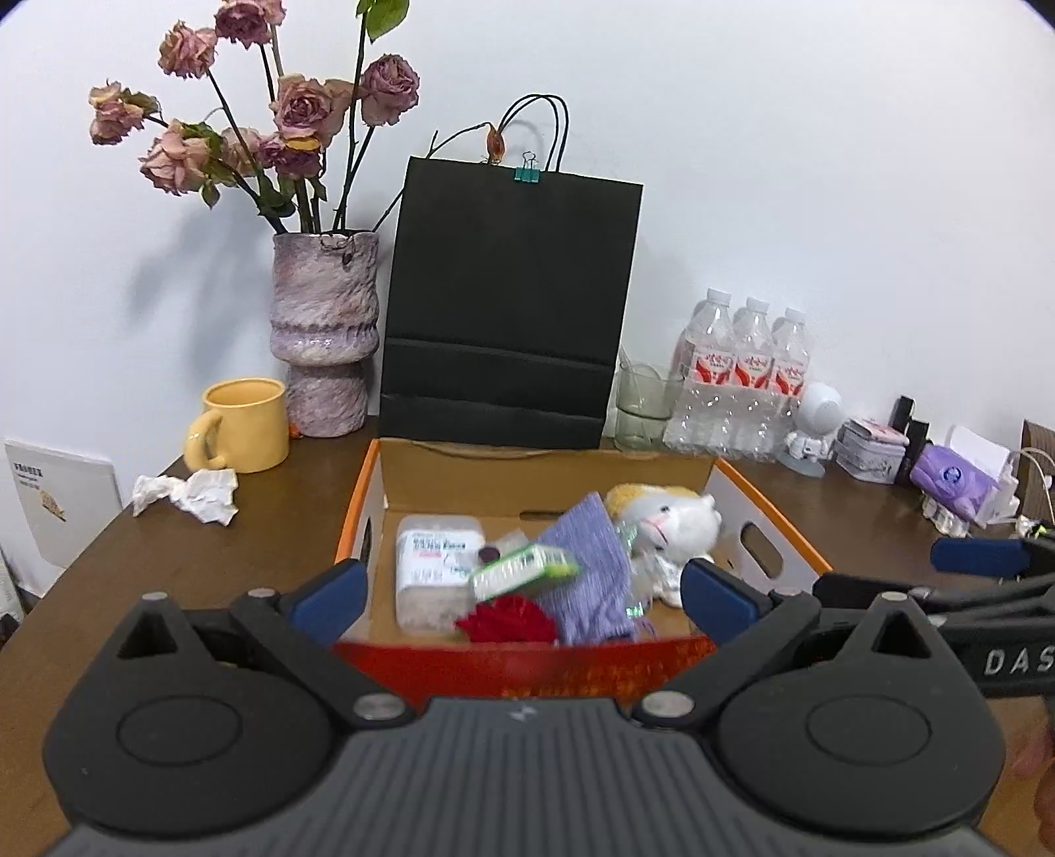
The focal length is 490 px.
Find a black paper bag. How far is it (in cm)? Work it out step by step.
Pixel: (508, 317)
Opposite edges: (388, 293), (622, 327)
Size in the image = √((622 − 388)² + (327 − 293)²) = 236 px
Physical size ≈ 25.5 cm
Depth = focal length × physical size / size in the image = 490 × 25.5 / 236 = 52.9 cm
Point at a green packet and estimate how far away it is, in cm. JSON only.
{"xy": [525, 567], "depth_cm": 27.4}
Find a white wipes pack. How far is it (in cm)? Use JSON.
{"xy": [432, 554], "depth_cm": 32.2}
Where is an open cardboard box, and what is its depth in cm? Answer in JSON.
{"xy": [548, 470], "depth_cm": 44.4}
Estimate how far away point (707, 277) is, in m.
0.615
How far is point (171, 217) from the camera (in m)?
0.535
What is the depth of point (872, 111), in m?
0.493
